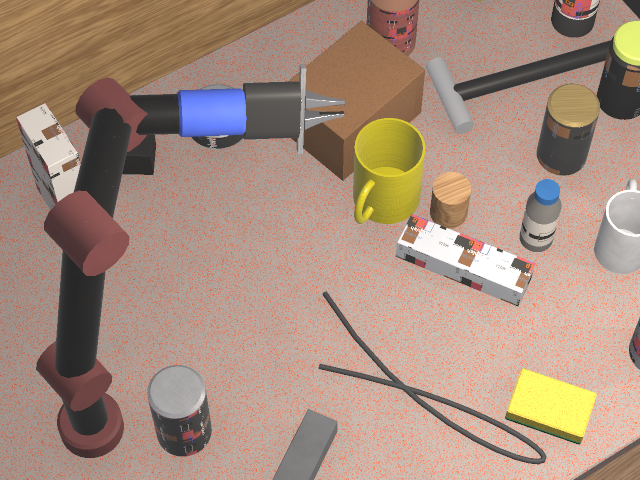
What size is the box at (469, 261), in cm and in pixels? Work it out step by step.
Actual span ≈ 16.9 cm
Endpoints: (401, 234), (527, 285)
Span in pixels = sqrt((527 - 401)^2 + (285 - 234)^2) = 136 px
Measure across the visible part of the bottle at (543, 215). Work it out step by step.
Actual span ≈ 4.2 cm
Endpoints: (525, 211), (558, 219)
Span in pixels = sqrt((558 - 525)^2 + (219 - 211)^2) = 34 px
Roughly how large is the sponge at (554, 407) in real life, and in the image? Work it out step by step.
Actual span ≈ 9.2 cm
Endpoints: (513, 393), (588, 419)
Span in pixels = sqrt((588 - 513)^2 + (419 - 393)^2) = 79 px
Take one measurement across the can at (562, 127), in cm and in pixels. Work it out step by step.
Actual span ≈ 6.4 cm
Endpoints: (543, 123), (592, 135)
Span in pixels = sqrt((592 - 543)^2 + (135 - 123)^2) = 50 px
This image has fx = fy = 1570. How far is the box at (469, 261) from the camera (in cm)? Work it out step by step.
Depth = focal length * actual span / span in pixels = 1570 * 16.9 / 136 = 195.1 cm
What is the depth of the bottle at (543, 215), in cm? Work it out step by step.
Depth = focal length * actual span / span in pixels = 1570 * 4.2 / 34 = 193.9 cm
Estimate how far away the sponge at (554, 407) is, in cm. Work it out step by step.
Depth = focal length * actual span / span in pixels = 1570 * 9.2 / 79 = 182.8 cm
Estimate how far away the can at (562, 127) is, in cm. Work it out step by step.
Depth = focal length * actual span / span in pixels = 1570 * 6.4 / 50 = 201.0 cm
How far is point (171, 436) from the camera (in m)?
1.805
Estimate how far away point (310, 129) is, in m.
2.019
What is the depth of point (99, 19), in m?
2.208
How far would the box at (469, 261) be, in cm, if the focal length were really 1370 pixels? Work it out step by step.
Depth = focal length * actual span / span in pixels = 1370 * 16.9 / 136 = 170.2 cm
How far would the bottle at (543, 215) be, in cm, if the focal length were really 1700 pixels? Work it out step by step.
Depth = focal length * actual span / span in pixels = 1700 * 4.2 / 34 = 210.0 cm
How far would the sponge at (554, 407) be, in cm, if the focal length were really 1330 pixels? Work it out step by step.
Depth = focal length * actual span / span in pixels = 1330 * 9.2 / 79 = 154.9 cm
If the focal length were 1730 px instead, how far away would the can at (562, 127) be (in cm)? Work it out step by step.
Depth = focal length * actual span / span in pixels = 1730 * 6.4 / 50 = 221.4 cm
